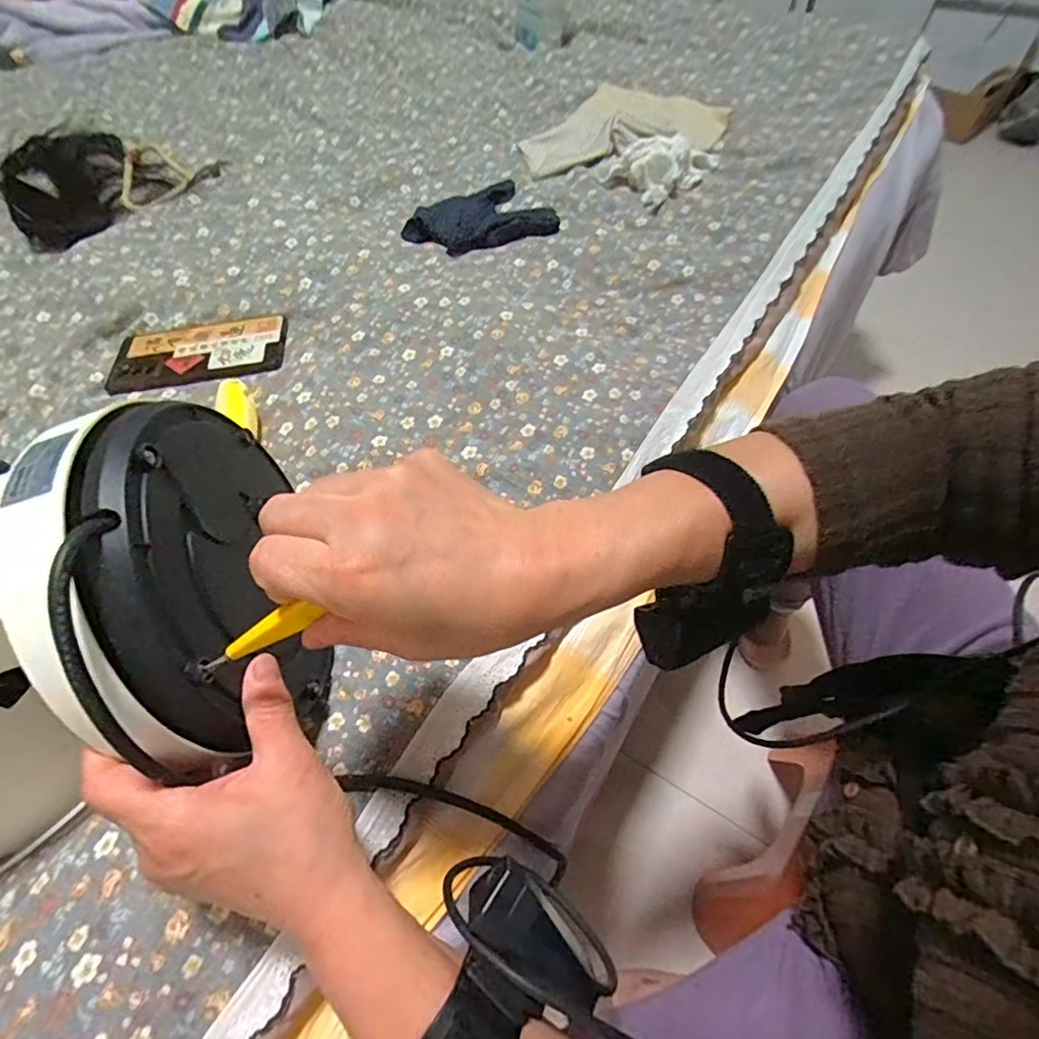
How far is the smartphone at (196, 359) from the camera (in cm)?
53.5
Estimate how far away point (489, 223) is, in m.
0.608
